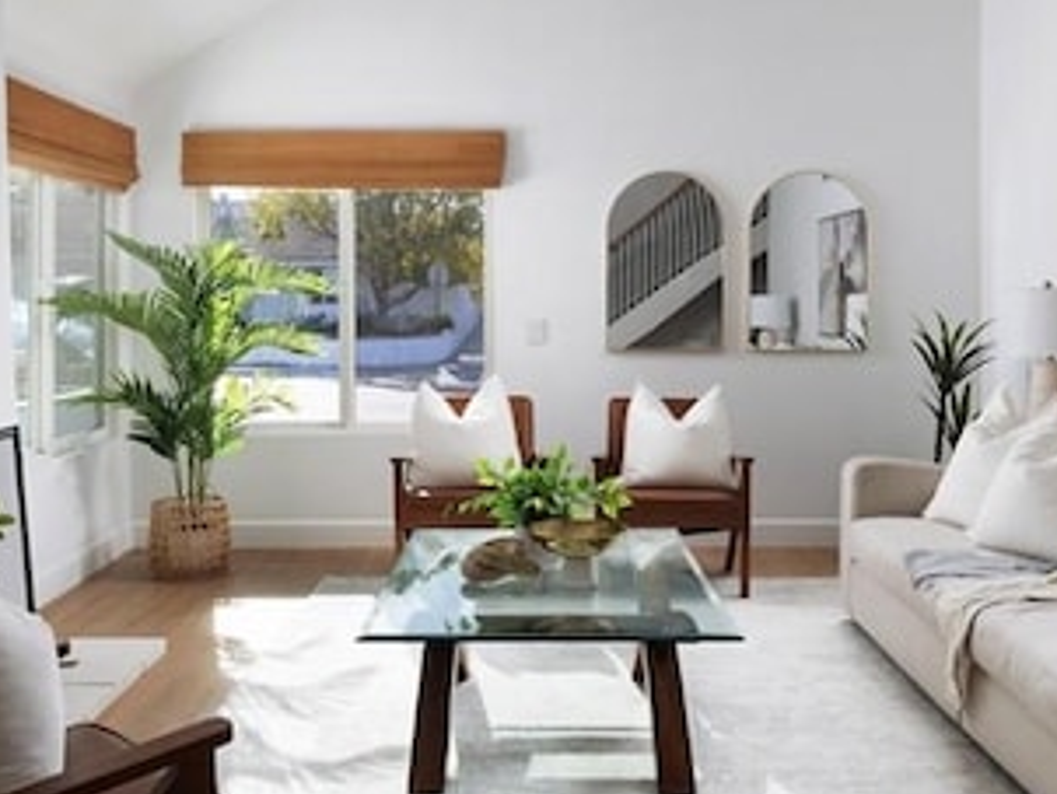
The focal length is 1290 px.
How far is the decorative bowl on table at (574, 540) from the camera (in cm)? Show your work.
Edge pixels: (527, 532), (617, 535)
Actual size ≈ 26.8 cm
Apparent size = √((617 - 527)² + (535 - 532)²) = 90 px
Distance = focal length · actual size / apparent size = 1290 · 26.8 / 90 = 384.1 cm
